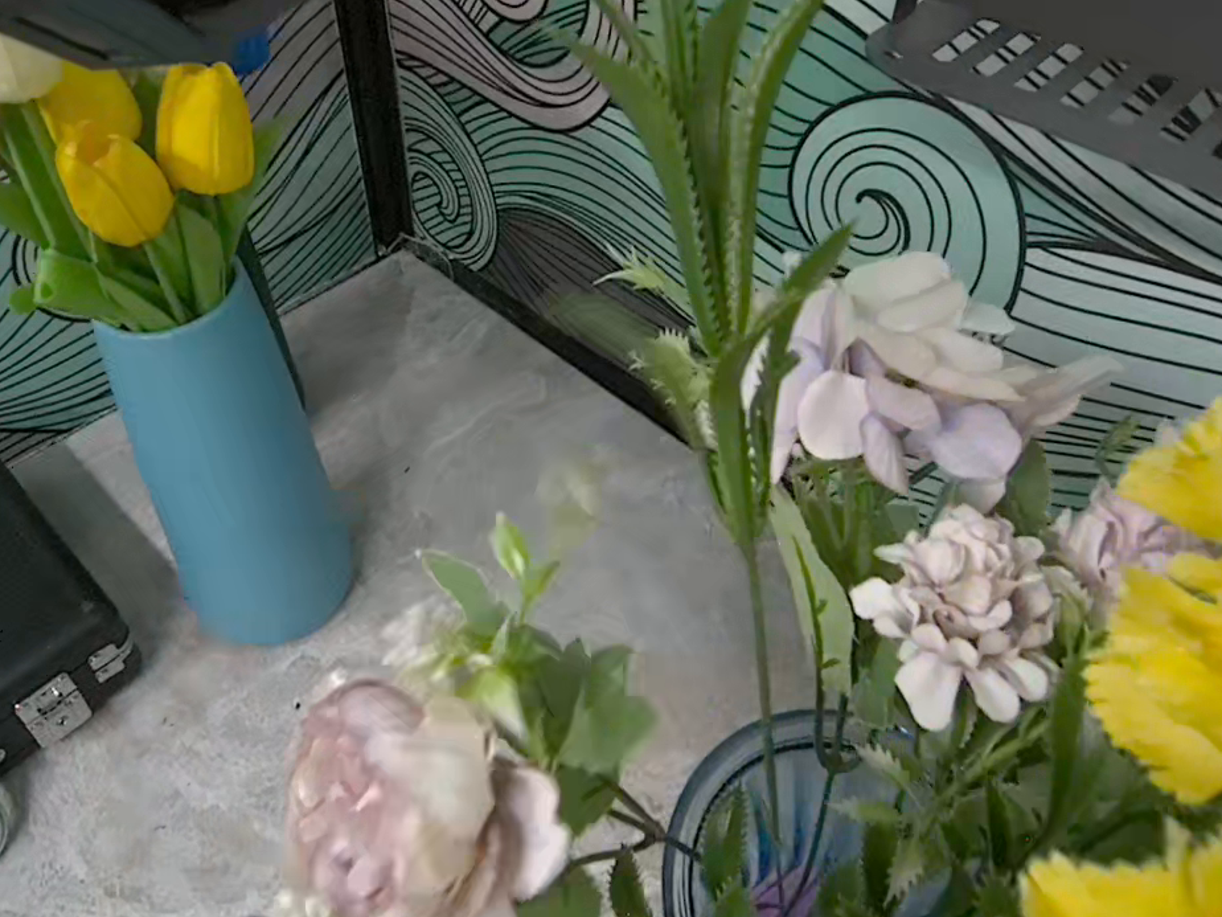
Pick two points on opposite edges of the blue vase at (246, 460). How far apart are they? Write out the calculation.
Actual size: about 8.6 cm
Endpoints: (150, 496), (311, 436)
Apparent size = sqrt((311 - 150)^2 + (496 - 436)^2) = 172 px
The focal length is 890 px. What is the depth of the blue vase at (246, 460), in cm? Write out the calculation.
Distance = focal length * actual size / apparent size = 890 * 8.6 / 172 = 44.5 cm
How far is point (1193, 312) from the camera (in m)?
0.409
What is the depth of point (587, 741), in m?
0.174
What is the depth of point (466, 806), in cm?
16.3
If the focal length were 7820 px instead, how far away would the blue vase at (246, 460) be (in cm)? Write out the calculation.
Distance = focal length * actual size / apparent size = 7820 * 8.6 / 172 = 391.0 cm
